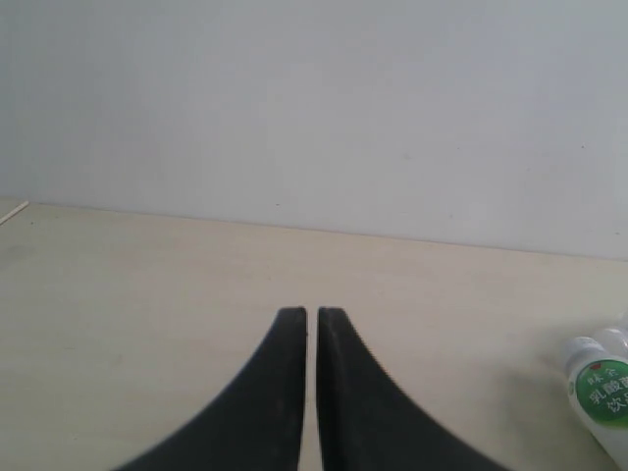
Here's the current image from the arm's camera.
Is the gap between the camera and the spot at pixel (64, 248) smaller than 1000 millimeters? Write 1 for yes and 0 for no. -> 1
Estimate depth: the spot at pixel (351, 315). -> 518 millimeters
Compare the depth of the spot at pixel (505, 447) and the spot at pixel (248, 350); which is closer to the camera? -> The spot at pixel (505, 447)
Calculate the distance from the spot at pixel (505, 447) to the spot at pixel (570, 309). -> 261 millimeters
The spot at pixel (348, 359) is how far from the camera? -> 90 millimeters
Estimate the camera's range to the spot at pixel (570, 309). -> 576 millimeters
